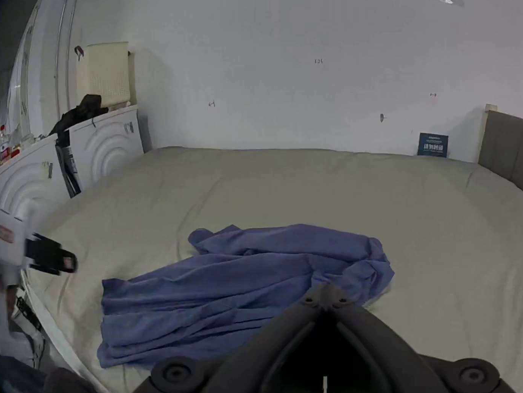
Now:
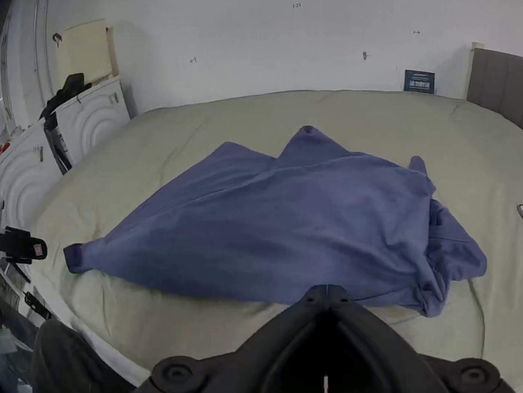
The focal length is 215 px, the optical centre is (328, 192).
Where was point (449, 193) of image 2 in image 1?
[462, 284]
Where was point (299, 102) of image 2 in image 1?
[317, 167]
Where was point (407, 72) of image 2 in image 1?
[422, 135]
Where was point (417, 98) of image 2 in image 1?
[432, 165]
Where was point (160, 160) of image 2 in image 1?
[176, 220]
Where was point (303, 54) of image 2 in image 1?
[321, 112]
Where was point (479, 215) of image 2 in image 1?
[490, 306]
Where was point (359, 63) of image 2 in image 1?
[375, 125]
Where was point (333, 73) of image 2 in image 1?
[350, 134]
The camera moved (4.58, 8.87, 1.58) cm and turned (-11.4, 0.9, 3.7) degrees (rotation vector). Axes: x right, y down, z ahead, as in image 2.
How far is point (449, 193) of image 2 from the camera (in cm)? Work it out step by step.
Same point in image 1: (462, 284)
Lens distortion: too large to triangulate
Depth by eye ≈ 34.2 cm
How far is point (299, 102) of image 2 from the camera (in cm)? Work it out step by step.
Same point in image 1: (317, 167)
Lens distortion: too large to triangulate
Depth by eye ≈ 79.7 cm
